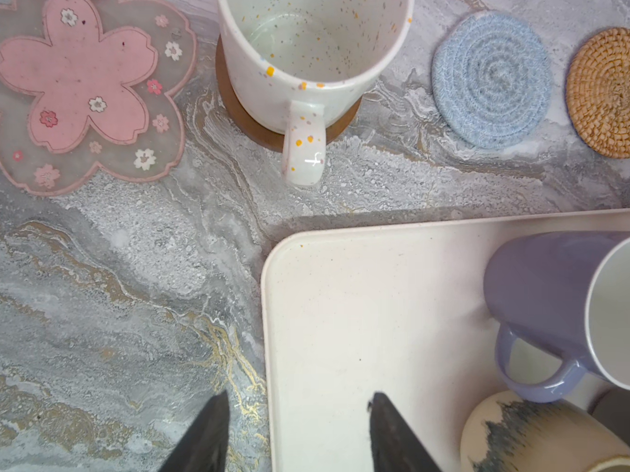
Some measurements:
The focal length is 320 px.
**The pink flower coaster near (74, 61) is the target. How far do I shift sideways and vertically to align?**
15.0cm to the left, 8.8cm up

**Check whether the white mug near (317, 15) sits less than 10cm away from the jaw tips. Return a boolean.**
false

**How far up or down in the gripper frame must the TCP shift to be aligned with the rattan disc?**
6.3cm up

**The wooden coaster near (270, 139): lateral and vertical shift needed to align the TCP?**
1.8cm to the left, 4.1cm up

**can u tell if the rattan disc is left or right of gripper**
right

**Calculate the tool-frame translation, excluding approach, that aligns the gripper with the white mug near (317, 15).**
1.5cm to the right, 11.4cm up

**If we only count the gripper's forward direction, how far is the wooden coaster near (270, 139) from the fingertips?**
16.9cm

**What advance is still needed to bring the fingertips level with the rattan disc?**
23.5cm

